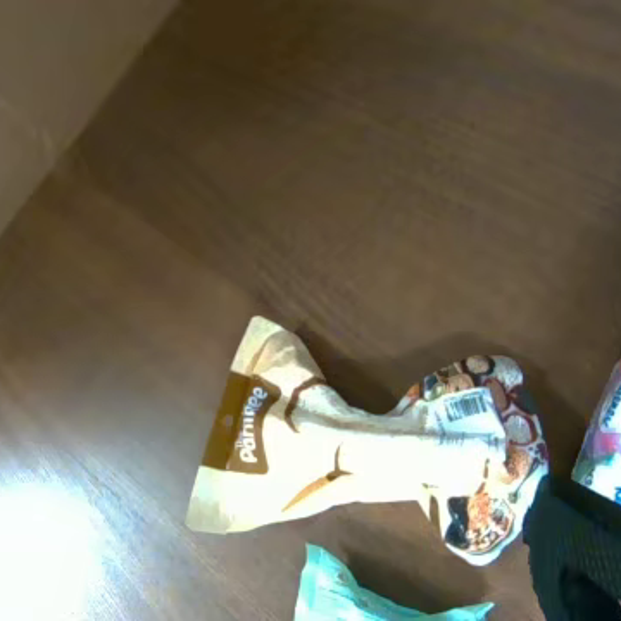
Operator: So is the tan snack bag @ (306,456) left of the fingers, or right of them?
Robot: Right, that's it.
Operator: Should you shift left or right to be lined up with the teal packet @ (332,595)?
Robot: For the teal packet @ (332,595), it's right.
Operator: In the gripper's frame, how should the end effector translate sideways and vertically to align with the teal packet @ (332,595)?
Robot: To center the teal packet @ (332,595) on the tool axis, the gripper moves 1.9 in right and 9.0 in down.
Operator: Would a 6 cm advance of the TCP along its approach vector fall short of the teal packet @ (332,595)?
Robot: yes
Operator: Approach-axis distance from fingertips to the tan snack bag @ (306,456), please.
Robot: 8.3 in in the pointing direction.
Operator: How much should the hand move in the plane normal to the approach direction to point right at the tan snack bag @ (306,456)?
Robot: It's 1.3 in right and 6.6 in down in the gripper's frame.
